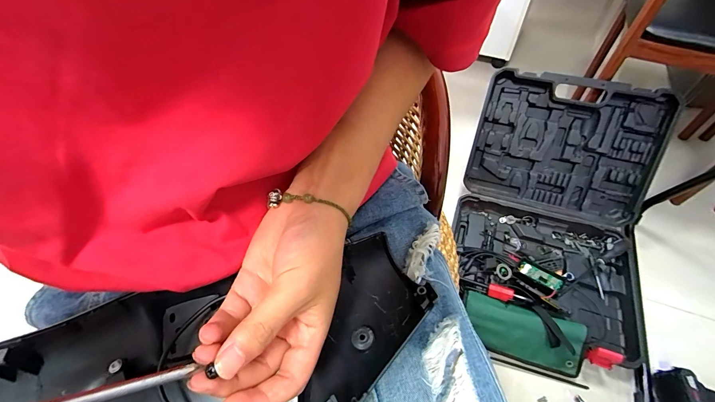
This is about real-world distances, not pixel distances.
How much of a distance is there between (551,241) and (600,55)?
64.9 centimetres

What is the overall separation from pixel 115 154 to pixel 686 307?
3.500ft

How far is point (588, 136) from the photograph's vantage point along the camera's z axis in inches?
31.21

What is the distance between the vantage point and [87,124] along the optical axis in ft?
0.623

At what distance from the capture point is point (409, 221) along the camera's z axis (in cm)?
33.2

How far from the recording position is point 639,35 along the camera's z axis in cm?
67.3

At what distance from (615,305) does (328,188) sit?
31.49 inches

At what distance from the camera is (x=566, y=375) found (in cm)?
64.3

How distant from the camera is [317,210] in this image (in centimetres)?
22.0

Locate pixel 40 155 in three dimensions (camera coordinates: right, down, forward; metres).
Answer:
(-0.185, -0.026, 0.187)

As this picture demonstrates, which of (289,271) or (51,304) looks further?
(51,304)

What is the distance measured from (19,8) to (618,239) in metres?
0.996

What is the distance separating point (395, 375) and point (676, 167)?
4.015ft

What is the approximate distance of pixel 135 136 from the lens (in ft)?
0.676

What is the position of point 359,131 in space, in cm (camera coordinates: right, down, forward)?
(0.2, -5.4, 24.6)

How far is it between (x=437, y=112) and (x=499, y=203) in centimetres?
56.0

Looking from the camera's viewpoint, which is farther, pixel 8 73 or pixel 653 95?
pixel 653 95

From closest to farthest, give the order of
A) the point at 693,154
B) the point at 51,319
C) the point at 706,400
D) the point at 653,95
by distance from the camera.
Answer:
the point at 51,319
the point at 706,400
the point at 653,95
the point at 693,154

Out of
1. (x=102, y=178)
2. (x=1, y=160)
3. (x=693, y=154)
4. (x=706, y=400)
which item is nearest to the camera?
(x=1, y=160)

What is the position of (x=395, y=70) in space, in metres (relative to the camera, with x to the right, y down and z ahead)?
(0.030, -0.103, 0.253)

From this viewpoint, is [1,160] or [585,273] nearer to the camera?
[1,160]

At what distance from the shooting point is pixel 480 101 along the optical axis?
55.44 inches

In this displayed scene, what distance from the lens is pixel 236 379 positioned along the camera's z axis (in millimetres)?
180
